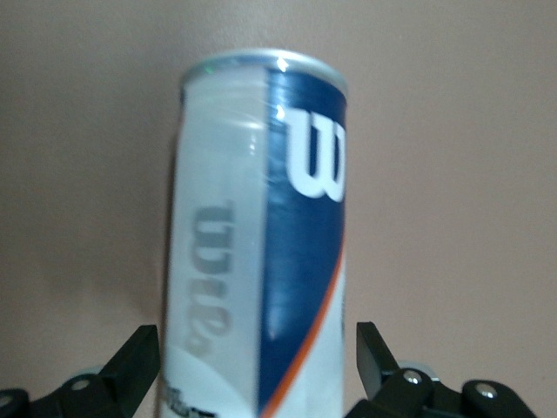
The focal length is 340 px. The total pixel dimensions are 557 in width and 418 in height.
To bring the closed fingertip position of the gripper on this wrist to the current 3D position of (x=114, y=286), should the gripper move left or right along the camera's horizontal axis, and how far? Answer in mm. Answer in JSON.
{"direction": "left", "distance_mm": 72}

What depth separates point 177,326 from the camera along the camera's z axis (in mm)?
118

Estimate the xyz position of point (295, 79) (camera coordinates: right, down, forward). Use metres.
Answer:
(0.005, -0.047, 0.120)

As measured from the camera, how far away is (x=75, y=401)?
97 millimetres

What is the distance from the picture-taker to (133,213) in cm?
17.2

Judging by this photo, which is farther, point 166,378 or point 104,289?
point 104,289

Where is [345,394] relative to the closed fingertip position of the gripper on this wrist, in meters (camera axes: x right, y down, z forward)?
(0.048, 0.046, 0.028)

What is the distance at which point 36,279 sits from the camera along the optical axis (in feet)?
0.52

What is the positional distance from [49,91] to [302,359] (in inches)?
6.87

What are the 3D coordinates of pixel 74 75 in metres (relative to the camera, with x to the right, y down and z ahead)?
(-0.106, -0.069, 0.171)

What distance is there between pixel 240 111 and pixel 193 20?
11.0cm

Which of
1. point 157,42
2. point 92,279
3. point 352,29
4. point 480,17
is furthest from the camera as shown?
point 480,17

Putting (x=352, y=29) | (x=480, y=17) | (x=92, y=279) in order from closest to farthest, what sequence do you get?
(x=92, y=279) → (x=352, y=29) → (x=480, y=17)

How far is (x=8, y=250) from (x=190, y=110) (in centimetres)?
11.2

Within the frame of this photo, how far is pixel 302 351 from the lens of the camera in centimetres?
11.2

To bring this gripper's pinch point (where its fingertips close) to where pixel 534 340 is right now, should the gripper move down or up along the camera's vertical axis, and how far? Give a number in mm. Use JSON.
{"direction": "down", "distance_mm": 29}

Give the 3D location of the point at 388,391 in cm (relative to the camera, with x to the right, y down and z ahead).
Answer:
(3.2, 5.3, 9.8)

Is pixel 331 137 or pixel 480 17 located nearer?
pixel 331 137

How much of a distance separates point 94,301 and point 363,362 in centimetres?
12.9

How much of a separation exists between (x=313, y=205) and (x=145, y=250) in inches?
3.90

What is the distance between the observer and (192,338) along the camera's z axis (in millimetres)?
114

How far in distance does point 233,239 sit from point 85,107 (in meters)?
0.12

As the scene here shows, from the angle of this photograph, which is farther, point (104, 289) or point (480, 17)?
point (480, 17)

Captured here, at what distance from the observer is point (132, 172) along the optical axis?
174 millimetres

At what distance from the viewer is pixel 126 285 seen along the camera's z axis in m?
0.17

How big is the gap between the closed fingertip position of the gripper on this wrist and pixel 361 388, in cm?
7.9

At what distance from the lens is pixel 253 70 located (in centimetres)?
11.8
